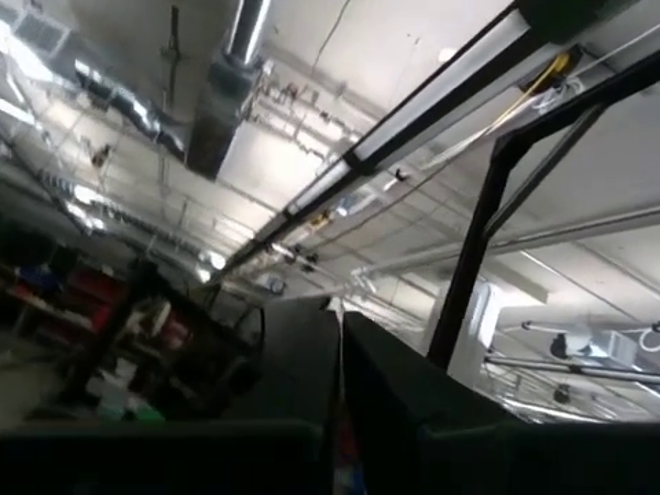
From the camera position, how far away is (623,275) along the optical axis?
2626 millimetres

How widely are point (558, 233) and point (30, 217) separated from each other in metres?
4.18

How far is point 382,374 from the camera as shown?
72mm

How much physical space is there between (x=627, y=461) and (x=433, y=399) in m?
0.03

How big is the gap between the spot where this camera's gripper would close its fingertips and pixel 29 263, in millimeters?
4531

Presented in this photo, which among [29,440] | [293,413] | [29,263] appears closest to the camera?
[29,440]

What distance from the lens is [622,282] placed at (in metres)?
2.67

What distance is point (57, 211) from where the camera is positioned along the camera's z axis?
3.97m

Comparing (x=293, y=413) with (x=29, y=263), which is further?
(x=29, y=263)

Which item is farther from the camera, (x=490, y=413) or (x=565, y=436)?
(x=490, y=413)

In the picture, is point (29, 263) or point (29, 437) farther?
point (29, 263)

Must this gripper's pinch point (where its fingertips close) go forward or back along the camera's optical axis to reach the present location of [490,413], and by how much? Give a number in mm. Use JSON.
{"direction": "back", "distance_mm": 50}

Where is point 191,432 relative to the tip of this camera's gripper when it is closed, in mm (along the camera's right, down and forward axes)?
(-14, -6, -76)

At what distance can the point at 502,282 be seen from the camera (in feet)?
9.84

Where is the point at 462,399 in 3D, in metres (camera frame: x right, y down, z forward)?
(0.019, 0.022, 0.065)

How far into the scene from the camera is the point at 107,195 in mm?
3860

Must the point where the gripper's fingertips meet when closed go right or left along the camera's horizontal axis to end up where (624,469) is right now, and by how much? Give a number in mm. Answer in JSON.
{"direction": "right", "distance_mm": 21}

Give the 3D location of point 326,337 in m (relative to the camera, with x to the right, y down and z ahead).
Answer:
(-0.001, 0.018, 0.087)

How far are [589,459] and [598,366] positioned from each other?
3.60m

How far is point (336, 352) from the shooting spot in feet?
0.26

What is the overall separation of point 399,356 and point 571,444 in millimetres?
44

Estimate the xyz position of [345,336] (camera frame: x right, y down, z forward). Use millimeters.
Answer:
(3, 18, 91)

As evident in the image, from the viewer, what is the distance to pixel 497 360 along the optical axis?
3678 mm

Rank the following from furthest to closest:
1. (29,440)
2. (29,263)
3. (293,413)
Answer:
(29,263)
(293,413)
(29,440)

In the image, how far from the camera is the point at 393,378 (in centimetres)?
7.0

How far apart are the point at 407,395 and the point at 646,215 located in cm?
252.4

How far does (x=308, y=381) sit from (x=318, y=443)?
0.03 meters
